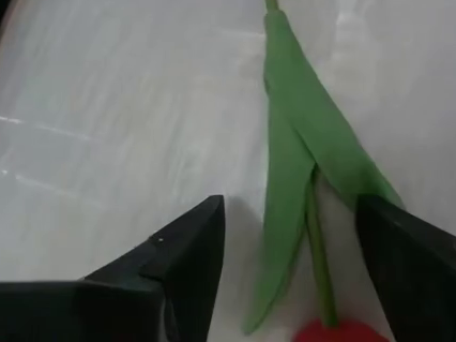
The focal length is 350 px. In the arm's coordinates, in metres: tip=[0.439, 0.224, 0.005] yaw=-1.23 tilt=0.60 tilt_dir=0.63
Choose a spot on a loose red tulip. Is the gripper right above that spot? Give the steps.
Loose red tulip: pixel (318, 228)
Going straight down, the gripper lands at: (291, 212)
Error right in the picture ≈ 0.009 m
Error up in the picture ≈ -0.005 m
Picture right, in the arm's axes = (cos(yaw), sin(yaw)) = (cos(-1.23), sin(-1.23)) = (0.334, -0.942)
Picture up, in the arm's axes = (-sin(yaw), cos(yaw)) = (0.942, 0.334)
Move = error right × picture right + error up × picture up = 0.009 × (0.334, -0.942) + (-0.005) × (0.942, 0.334) = (-0.002, -0.010) m
Goal = tip + move = (0.439, 0.224) + (-0.002, -0.010) = (0.437, 0.214) m
Length of the move = √((-0.002)² + (-0.010)²) = 0.010 m
Lined up (within 0.02 m)? 0.010 < 0.02, so yes
